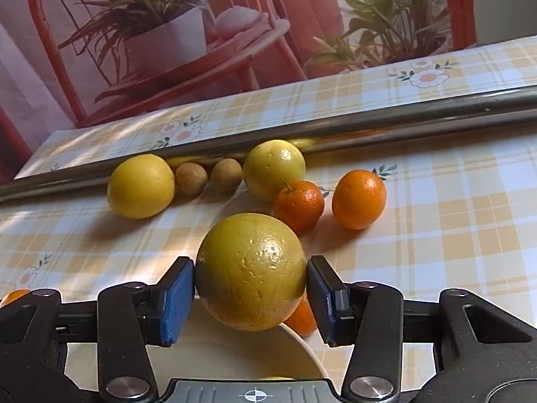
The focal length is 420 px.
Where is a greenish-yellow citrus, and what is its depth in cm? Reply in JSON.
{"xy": [251, 270], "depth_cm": 12.9}
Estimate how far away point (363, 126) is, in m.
0.312
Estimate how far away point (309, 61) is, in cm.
79.6
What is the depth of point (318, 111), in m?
0.398
